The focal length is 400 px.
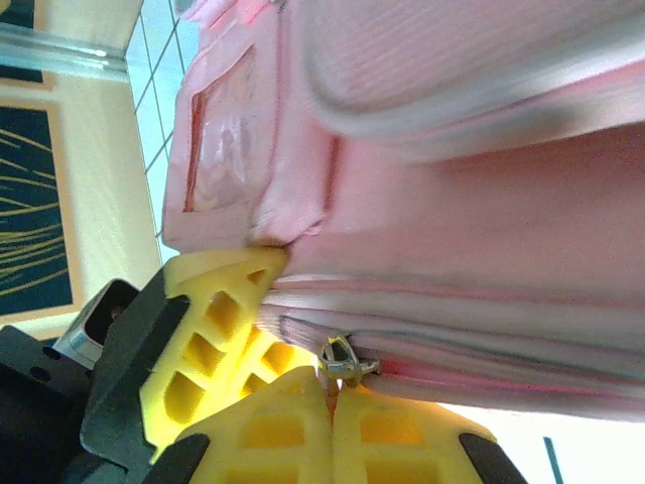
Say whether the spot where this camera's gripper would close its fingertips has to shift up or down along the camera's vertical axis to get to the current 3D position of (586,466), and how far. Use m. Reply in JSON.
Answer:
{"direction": "down", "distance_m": 0.059}

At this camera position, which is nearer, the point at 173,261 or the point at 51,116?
the point at 173,261

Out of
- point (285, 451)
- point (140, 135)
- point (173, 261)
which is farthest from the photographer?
point (140, 135)

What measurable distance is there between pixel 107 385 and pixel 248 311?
0.039 meters

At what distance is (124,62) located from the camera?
0.678 meters

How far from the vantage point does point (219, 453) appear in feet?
0.193

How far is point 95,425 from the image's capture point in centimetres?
8.9

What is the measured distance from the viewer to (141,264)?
0.651 metres

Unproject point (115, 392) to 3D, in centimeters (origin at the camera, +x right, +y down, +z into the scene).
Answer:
(-4.8, 3.4, 9.2)

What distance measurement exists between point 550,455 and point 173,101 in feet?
1.642

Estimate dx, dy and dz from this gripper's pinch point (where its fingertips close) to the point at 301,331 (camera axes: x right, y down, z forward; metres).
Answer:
(-0.007, -0.012, 0.010)

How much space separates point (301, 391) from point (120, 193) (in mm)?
671

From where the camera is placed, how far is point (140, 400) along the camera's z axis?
95mm

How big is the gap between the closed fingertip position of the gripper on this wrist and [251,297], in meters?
0.036

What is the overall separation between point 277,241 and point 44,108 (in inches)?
26.62

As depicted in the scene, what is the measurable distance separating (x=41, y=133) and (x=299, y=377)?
70.2 cm

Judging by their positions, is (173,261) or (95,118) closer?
(173,261)

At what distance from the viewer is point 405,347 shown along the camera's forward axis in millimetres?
85

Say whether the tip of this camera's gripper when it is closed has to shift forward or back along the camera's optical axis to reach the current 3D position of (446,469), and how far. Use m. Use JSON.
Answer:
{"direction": "back", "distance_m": 0.038}

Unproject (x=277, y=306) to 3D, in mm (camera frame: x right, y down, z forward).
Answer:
(-12, 16, 110)

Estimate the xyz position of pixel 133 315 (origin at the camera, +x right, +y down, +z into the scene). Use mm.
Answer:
(-57, 21, 120)

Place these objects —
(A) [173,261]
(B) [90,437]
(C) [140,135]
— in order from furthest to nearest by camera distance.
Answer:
(C) [140,135] > (A) [173,261] > (B) [90,437]

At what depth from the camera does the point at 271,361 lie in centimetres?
11.8

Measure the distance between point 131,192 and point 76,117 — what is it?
14.4 cm

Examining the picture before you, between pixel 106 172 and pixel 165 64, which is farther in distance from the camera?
pixel 106 172

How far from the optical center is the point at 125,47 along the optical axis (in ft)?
2.148

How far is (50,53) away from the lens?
61.8cm
